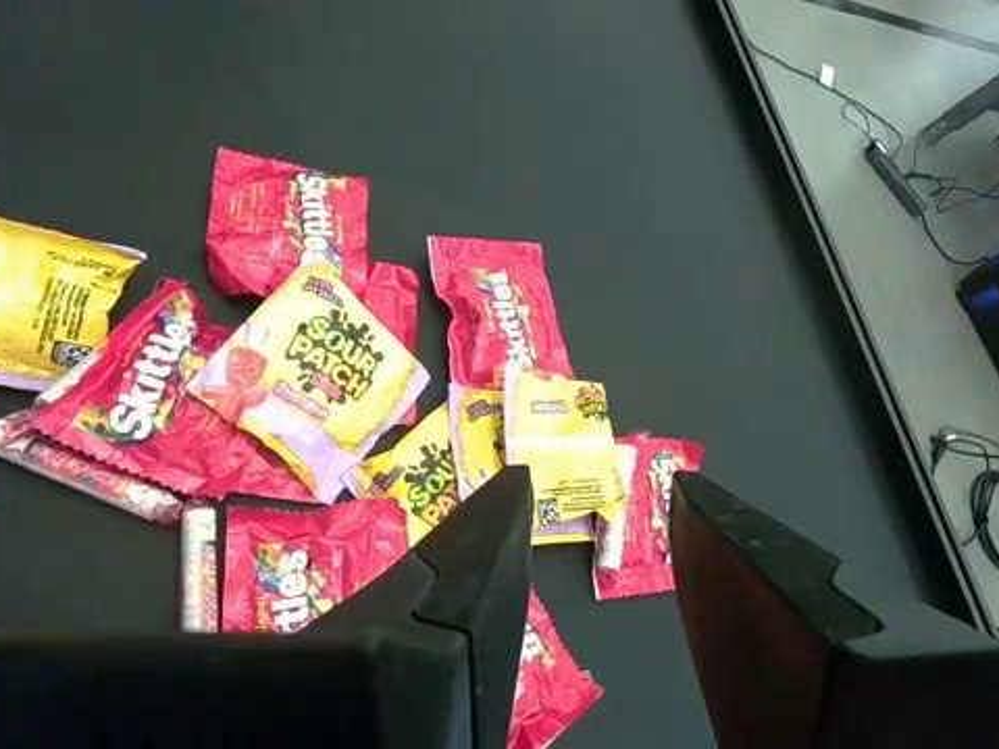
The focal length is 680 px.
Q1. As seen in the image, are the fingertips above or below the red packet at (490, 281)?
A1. Below.

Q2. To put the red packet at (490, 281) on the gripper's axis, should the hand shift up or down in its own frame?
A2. Down.

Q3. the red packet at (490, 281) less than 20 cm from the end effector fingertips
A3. No.

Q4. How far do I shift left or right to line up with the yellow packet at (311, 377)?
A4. 11.0 cm left.

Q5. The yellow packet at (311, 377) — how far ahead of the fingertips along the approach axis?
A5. 17.0 cm.

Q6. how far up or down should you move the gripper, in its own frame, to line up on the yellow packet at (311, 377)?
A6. 4.5 cm down.

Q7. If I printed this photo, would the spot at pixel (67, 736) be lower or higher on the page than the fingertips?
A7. Lower.

